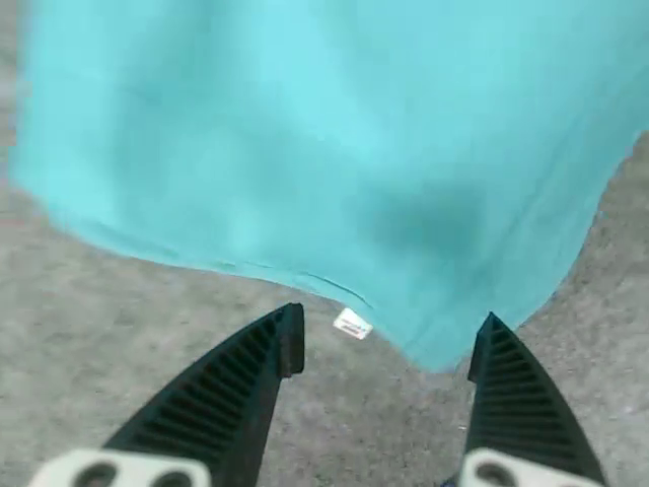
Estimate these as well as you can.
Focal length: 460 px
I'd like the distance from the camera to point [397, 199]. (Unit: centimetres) 17.2cm.
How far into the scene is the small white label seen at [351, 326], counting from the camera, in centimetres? It's 19.6cm away.
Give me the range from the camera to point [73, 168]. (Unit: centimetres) Estimated at 16.5cm.
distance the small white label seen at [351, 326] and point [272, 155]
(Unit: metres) Somewhere around 0.079m.
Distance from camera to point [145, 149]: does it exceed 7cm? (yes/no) Yes
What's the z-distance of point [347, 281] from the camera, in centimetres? 18.6cm, roughly.
